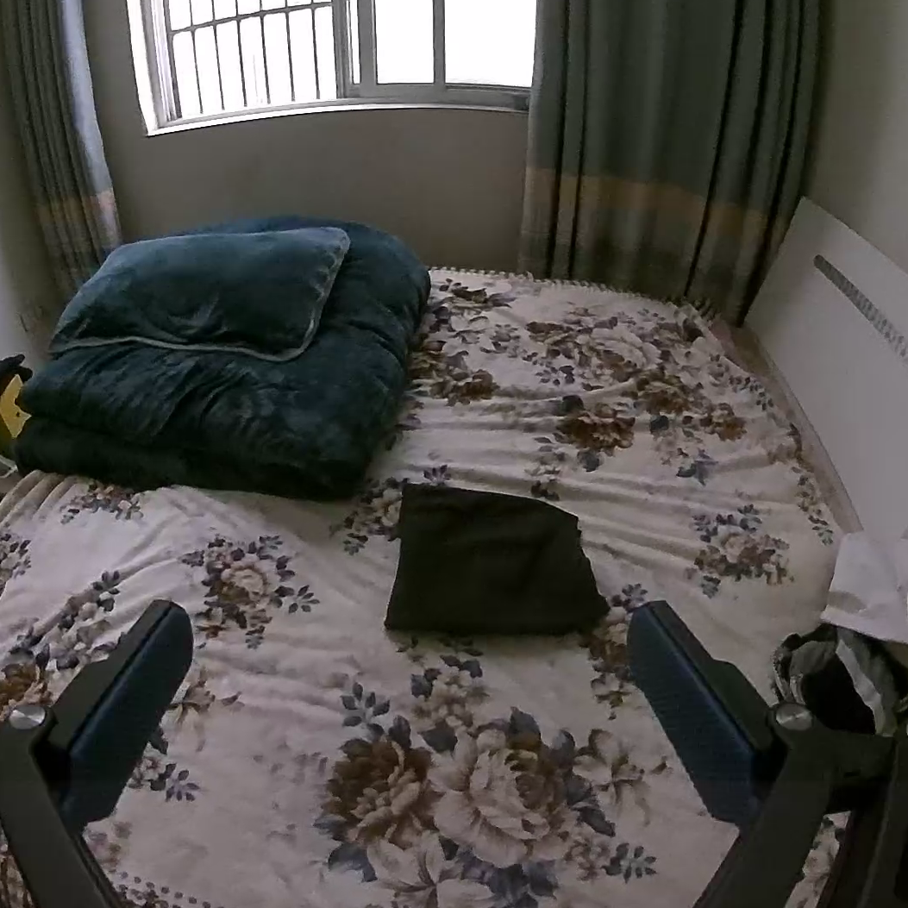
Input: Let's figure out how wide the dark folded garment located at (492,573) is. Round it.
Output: About 0.32 meters.
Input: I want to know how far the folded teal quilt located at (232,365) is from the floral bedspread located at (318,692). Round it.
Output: About 0.64 meters.
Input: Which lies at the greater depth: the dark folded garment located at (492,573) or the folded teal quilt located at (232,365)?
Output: The folded teal quilt.
